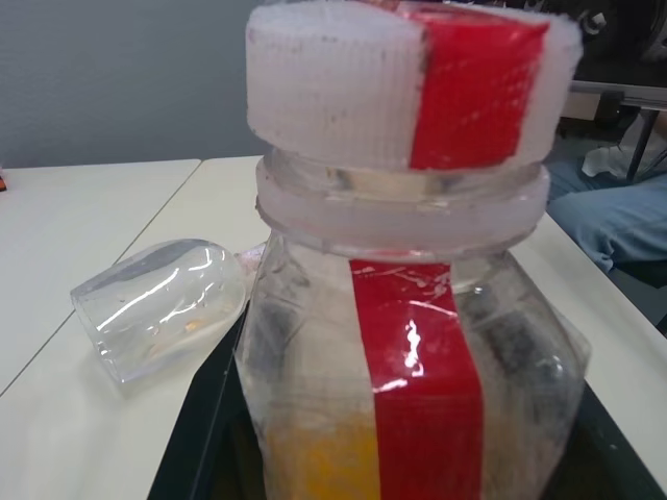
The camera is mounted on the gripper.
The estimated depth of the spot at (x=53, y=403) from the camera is 9.1 inches.
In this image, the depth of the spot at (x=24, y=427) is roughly 8.6 inches.
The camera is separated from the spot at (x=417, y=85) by 2.4 inches.
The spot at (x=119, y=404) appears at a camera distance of 9.0 inches.
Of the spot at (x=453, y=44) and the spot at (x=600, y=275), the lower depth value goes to the spot at (x=453, y=44).
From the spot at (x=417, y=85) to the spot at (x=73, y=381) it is 10.6 inches.
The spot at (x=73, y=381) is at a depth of 9.6 inches.
